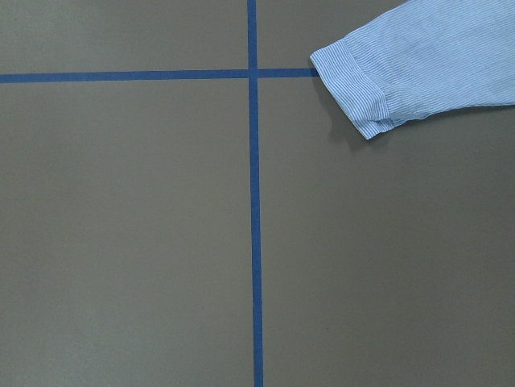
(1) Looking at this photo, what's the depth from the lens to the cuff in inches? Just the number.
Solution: 15.6
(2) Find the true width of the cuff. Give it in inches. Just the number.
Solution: 1.7
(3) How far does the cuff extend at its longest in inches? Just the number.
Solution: 4.4
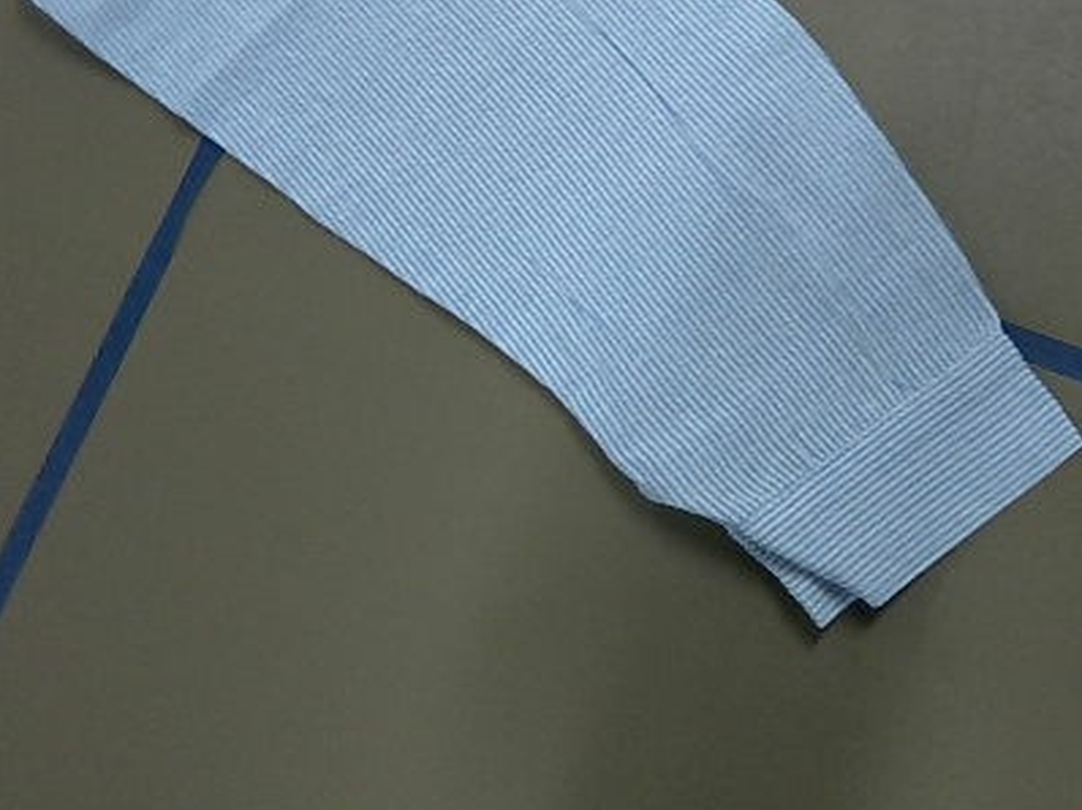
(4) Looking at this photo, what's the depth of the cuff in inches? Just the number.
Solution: 15.1
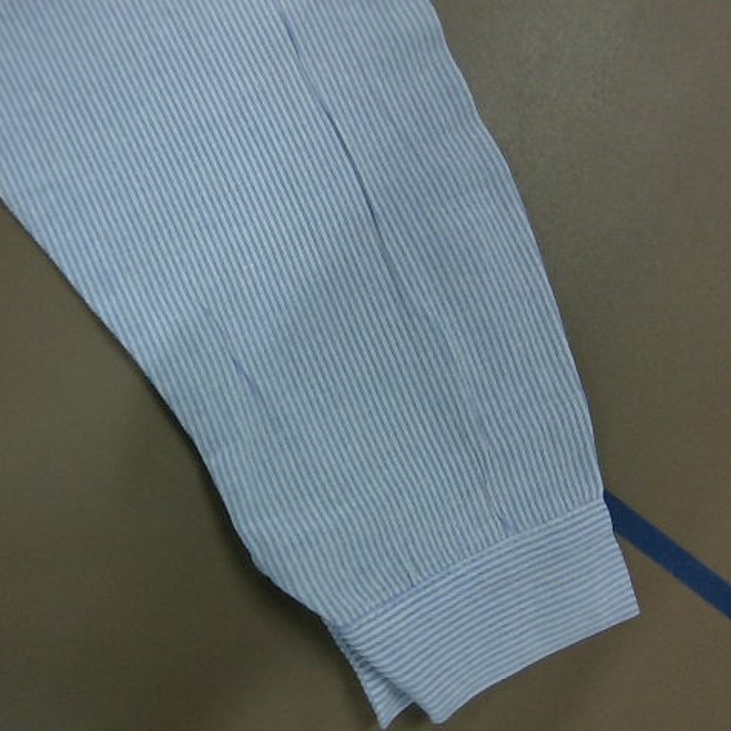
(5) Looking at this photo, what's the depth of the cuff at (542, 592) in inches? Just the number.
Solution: 9.5
